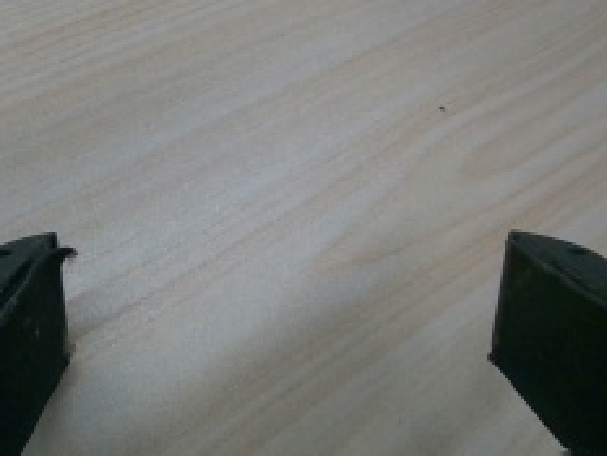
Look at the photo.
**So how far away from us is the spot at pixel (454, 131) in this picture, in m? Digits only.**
0.149

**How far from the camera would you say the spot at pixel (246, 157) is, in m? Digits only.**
0.130

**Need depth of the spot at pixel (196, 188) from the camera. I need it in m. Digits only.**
0.122

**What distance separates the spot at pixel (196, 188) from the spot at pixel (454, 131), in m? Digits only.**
0.069

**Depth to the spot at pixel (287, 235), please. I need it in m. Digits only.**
0.124

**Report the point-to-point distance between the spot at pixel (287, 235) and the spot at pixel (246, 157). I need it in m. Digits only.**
0.021

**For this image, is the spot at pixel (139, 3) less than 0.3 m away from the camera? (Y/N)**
Y.

